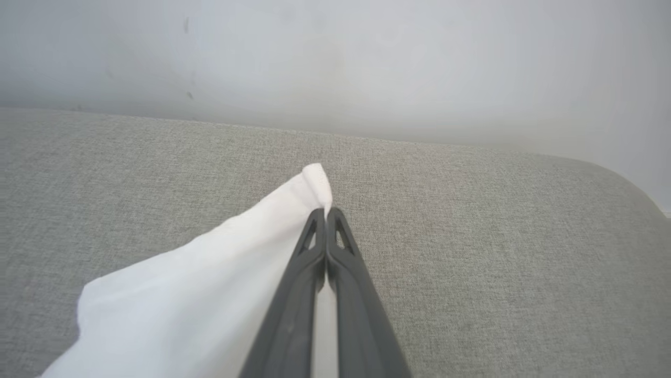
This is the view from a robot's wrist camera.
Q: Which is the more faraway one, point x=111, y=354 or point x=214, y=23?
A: Point x=214, y=23 is further.
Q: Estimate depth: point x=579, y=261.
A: Its depth is about 16.4 cm.
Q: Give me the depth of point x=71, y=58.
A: About 27.3 cm.
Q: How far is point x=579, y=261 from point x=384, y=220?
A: approx 13.5 cm
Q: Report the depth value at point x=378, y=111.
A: It's roughly 33.0 cm from the lens.
